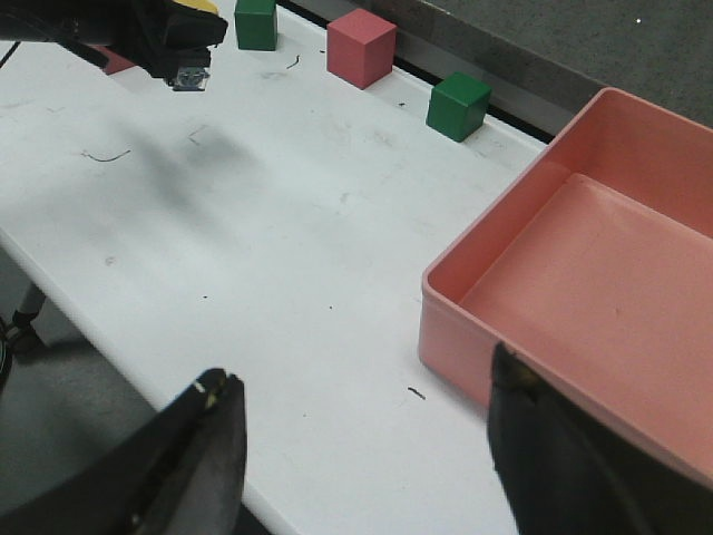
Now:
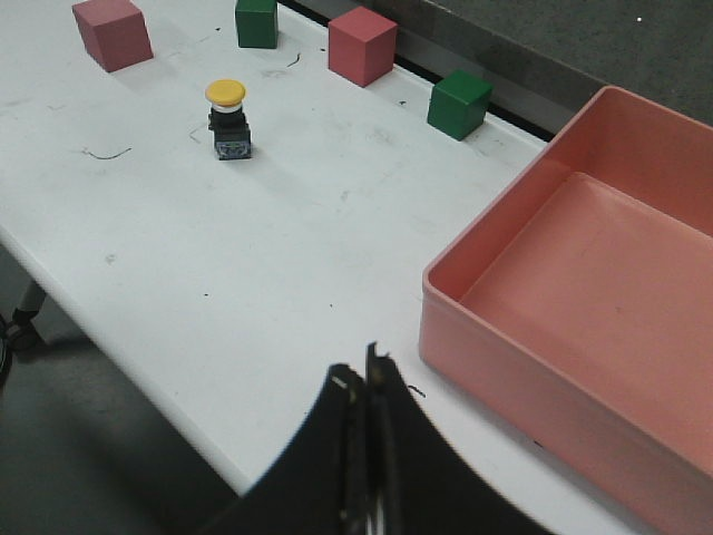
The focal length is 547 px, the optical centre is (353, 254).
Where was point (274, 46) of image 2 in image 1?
[273, 47]
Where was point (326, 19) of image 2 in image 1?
[326, 21]
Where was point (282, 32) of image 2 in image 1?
[281, 34]
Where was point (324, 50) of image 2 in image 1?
[323, 52]
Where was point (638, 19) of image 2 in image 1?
[638, 20]
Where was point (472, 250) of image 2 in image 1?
[472, 252]
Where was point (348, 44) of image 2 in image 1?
[347, 46]
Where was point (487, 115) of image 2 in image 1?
[486, 117]
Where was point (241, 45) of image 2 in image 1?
[240, 46]
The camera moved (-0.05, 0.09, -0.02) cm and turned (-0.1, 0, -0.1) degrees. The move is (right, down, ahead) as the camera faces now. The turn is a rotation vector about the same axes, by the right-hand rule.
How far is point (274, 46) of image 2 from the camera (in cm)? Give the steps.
In image 1: (273, 47)
Lens distortion: small
Without the rotation = (273, 47) rotated by (0.1, 0, 0.1) degrees = (273, 46)
Disparity in x = 273 - 274 = -1 px, too small to triangulate
Depth ≈ 71.3 cm
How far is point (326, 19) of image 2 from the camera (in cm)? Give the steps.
In image 1: (326, 21)
Lens distortion: small
Without the rotation = (326, 21) rotated by (0.1, 0, 0.1) degrees = (326, 20)
Disparity in y = 20 - 19 = 1 px, too small to triangulate
Depth ≈ 76.3 cm
